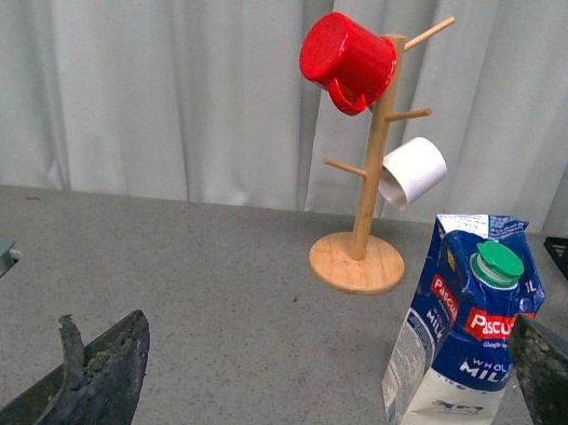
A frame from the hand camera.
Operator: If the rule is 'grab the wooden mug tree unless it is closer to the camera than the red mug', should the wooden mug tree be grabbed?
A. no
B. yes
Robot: B
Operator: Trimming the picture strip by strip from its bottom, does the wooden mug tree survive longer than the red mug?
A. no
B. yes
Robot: A
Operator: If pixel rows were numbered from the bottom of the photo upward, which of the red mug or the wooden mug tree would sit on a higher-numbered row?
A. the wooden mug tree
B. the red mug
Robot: B
